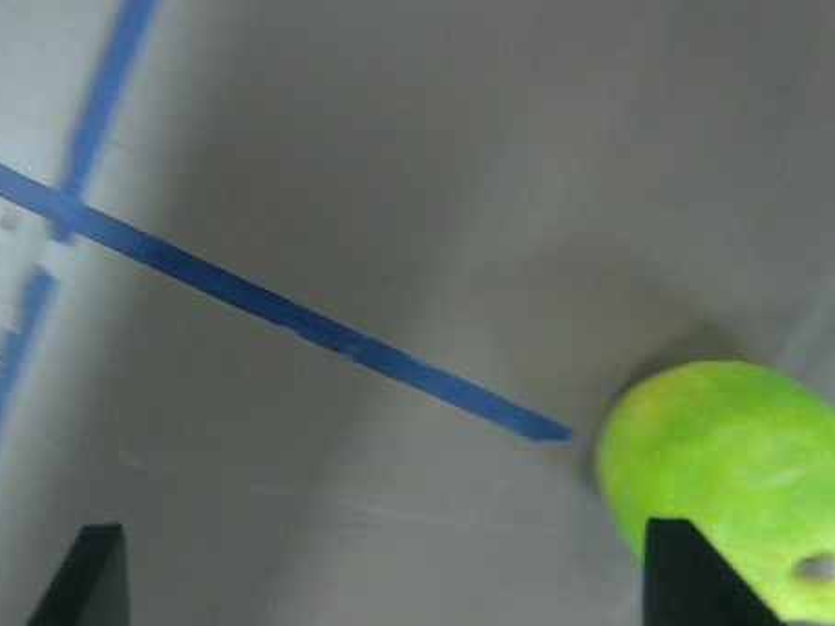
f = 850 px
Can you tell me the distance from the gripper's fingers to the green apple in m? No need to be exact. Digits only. 0.14
